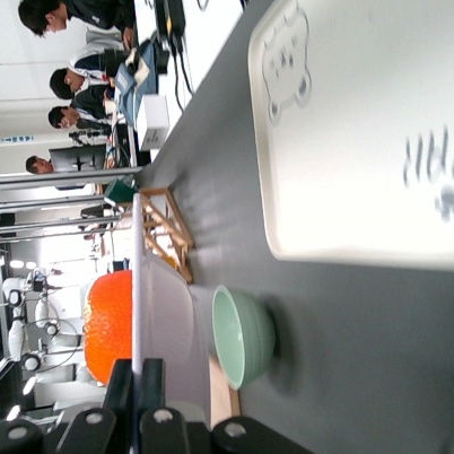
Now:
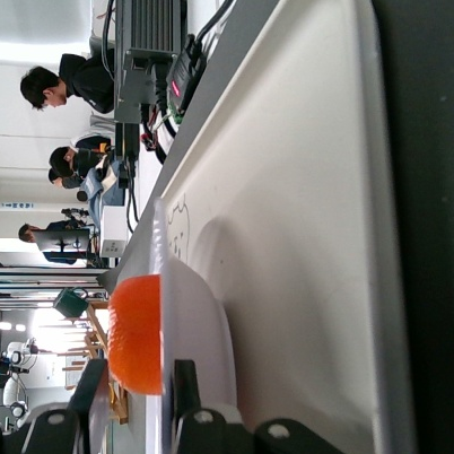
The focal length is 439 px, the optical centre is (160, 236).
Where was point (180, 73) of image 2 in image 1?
out of view
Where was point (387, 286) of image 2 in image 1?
out of view
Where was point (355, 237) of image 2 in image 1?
out of view
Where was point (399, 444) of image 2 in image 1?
out of view
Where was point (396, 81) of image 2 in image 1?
out of view
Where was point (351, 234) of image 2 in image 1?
out of view
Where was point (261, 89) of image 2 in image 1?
out of view
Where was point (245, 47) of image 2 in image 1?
out of view
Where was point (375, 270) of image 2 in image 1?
out of view
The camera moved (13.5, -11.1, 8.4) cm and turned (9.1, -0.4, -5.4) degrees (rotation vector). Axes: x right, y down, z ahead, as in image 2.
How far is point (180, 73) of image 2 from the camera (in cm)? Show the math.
Match in image 1: out of view, so can't triangulate
Depth by eye ~ 37.7 cm
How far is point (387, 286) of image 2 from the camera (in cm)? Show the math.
Match in image 1: out of view, so can't triangulate
Depth by eye ~ 10.5 cm
